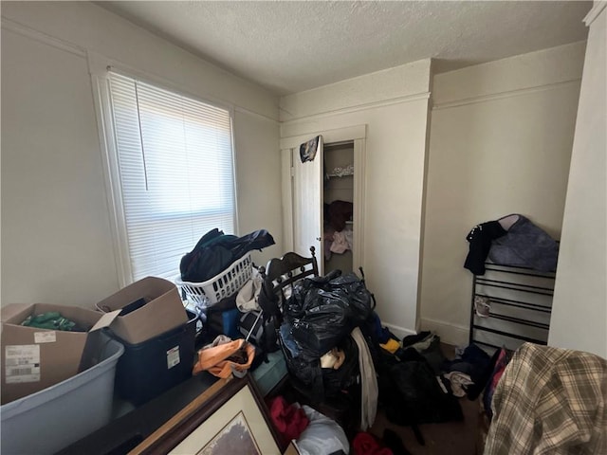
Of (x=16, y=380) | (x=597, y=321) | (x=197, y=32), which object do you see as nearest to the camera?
(x=16, y=380)

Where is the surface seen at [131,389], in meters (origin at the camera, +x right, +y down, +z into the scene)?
(-0.76, 0.72, 1.06)

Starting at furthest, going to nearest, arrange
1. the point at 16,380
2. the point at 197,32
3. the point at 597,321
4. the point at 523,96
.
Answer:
the point at 523,96 > the point at 197,32 > the point at 597,321 > the point at 16,380

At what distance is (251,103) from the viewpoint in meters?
2.35

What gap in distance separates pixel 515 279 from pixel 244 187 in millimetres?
2530

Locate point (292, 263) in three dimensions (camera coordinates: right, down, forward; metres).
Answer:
(-0.09, 0.28, 1.87)

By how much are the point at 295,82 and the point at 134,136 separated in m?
1.50

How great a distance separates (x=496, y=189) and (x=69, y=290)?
308 centimetres

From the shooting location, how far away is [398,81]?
2031mm

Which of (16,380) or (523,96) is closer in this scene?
(16,380)

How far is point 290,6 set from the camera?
4.35 ft

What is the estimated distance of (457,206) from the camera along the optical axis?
85.9 inches

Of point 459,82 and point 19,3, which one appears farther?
point 459,82

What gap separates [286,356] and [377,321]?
0.98 metres

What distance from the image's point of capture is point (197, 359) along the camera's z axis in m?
1.29

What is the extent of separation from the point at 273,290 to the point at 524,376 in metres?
1.17

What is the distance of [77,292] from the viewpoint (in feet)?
4.45

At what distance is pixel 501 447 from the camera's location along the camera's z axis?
2.54 ft

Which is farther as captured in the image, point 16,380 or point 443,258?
point 443,258

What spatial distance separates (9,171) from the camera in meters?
1.11

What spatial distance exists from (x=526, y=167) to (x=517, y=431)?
1970 mm

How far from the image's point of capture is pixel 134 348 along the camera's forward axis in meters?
1.01

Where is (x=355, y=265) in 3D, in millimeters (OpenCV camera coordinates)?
(534, 397, 2475)
